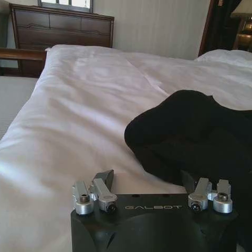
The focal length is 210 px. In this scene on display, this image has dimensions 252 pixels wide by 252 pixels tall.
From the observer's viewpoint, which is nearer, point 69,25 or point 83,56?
point 83,56

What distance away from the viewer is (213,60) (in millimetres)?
1460

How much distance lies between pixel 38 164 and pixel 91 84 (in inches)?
14.52

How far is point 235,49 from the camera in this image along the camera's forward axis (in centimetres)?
242.2

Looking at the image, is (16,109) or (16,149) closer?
(16,149)

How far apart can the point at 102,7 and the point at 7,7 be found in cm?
121.1

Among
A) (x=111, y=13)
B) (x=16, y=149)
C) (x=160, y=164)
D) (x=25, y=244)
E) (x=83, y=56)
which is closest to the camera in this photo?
(x=25, y=244)

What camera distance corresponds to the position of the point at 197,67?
1006 millimetres

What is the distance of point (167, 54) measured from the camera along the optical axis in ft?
11.151

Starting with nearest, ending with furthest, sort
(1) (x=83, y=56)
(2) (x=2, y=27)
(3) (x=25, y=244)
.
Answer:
(3) (x=25, y=244) < (1) (x=83, y=56) < (2) (x=2, y=27)

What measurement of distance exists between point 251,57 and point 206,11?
2366mm

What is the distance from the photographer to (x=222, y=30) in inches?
126.09

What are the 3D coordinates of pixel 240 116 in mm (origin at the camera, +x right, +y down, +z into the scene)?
(165, -13, 290)

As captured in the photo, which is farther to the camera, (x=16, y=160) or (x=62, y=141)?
(x=62, y=141)

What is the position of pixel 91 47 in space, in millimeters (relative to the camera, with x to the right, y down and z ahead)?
(-193, -454, 1203)

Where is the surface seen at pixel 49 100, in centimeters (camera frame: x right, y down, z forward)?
(-14.3, -4.9, 39.7)

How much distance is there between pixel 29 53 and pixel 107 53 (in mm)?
524

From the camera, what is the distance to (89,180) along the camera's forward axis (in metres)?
0.204

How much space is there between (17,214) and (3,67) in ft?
10.590

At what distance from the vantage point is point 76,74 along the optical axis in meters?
0.643

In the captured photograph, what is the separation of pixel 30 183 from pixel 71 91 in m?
0.294

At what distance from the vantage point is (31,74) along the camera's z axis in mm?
2581

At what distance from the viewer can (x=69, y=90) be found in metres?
0.466
